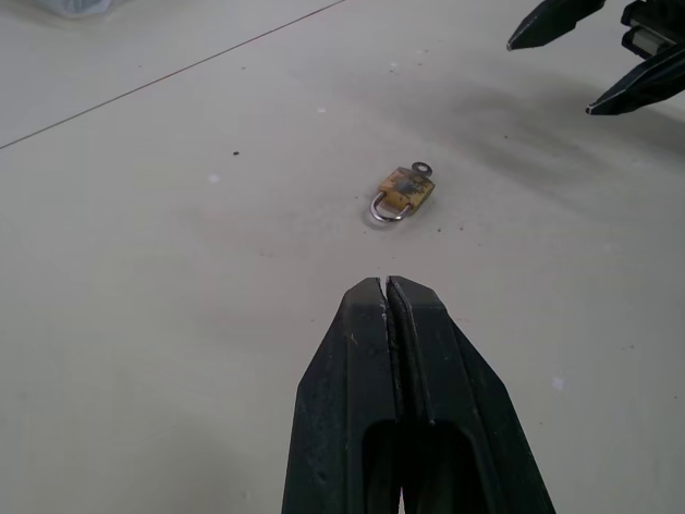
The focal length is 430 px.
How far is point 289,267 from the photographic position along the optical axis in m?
0.195

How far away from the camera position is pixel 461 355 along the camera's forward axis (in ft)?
0.225

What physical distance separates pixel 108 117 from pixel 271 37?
149mm

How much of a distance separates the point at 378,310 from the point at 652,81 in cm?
21.3

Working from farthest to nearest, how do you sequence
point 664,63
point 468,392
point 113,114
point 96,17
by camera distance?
point 96,17
point 113,114
point 664,63
point 468,392

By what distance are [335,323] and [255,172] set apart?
6.85 inches

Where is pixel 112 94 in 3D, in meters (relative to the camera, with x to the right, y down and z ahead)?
(-0.144, -0.102, 0.267)

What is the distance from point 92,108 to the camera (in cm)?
25.5

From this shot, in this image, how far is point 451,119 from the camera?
11.33 inches

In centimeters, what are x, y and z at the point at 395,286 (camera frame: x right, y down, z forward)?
(1.1, 0.6, 8.5)

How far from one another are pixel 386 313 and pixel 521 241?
0.556 ft

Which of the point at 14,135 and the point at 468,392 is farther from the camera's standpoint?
the point at 14,135

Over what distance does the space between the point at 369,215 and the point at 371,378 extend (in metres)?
0.165

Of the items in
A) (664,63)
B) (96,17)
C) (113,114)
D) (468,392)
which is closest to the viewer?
(468,392)

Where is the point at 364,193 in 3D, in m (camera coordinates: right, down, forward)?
(0.012, -0.034, 0.233)

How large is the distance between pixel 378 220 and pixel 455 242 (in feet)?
0.133

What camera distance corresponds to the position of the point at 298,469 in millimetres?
56

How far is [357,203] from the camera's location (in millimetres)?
228

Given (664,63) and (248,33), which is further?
(248,33)

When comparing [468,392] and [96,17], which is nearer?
[468,392]

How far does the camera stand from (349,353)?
67 millimetres

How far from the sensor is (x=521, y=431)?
0.061 metres

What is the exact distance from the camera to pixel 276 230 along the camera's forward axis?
20.8 centimetres
